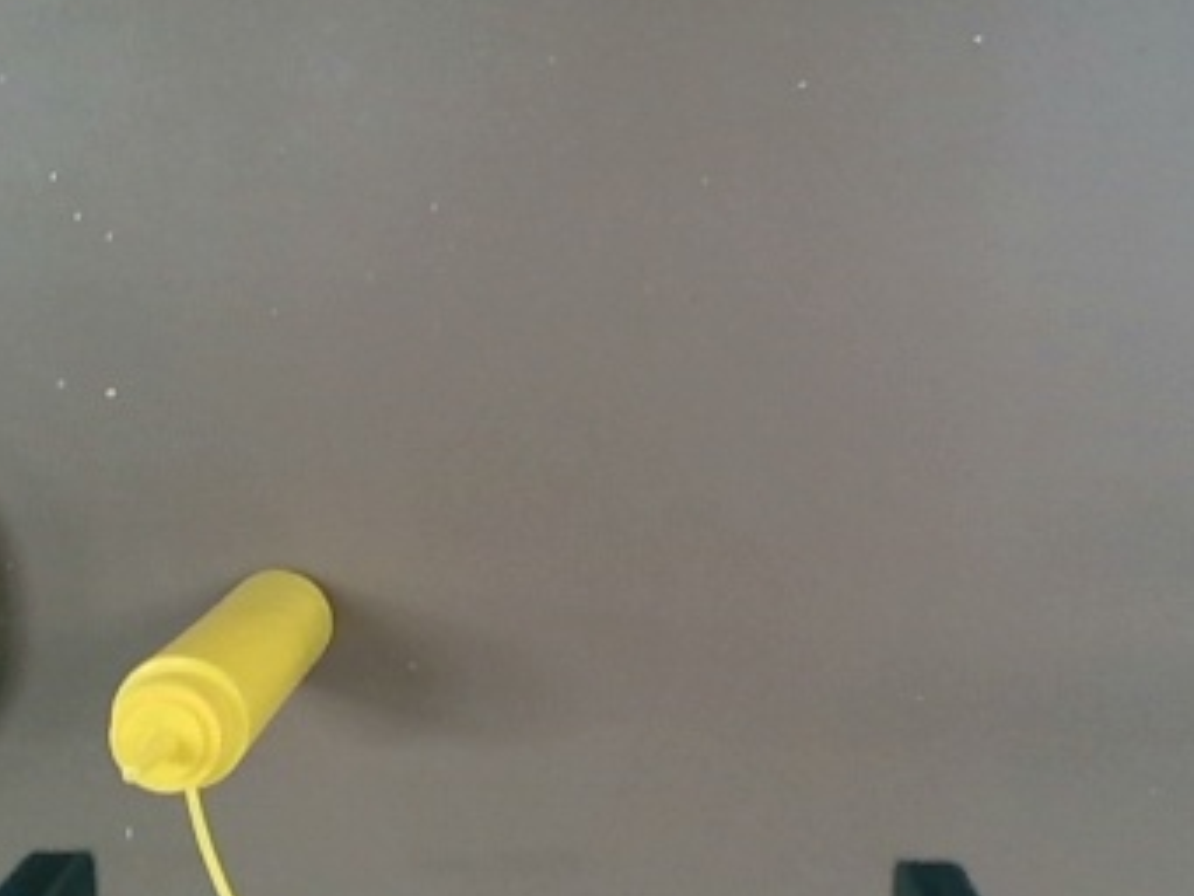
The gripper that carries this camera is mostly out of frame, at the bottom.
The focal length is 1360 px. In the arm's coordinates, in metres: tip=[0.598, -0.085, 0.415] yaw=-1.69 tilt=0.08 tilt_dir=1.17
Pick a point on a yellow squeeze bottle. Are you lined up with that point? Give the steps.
Yellow squeeze bottle: at (211, 691)
Going straight down, the gripper lands at: (641, 448)
Gap right in the picture ≈ -0.141 m
Gap up in the picture ≈ -0.065 m
Picture right, in the arm's axes = (cos(yaw), sin(yaw)) = (cos(-1.69), sin(-1.69)) = (-0.119, -0.993)
Picture up, in the arm's axes = (-sin(yaw), cos(yaw)) = (0.993, -0.119)
Move = gap right × picture right + gap up × picture up = -0.141 × (-0.119, -0.993) + (-0.065) × (0.993, -0.119) = (-0.048, 0.148) m
Goal = tip + move = (0.598, -0.085) + (-0.048, 0.148) = (0.550, 0.063) m
Distance to move = √((-0.048)² + 0.148²) = 0.156 m
Lined up (within 0.02 m)? 0.156 ≥ 0.02, so no
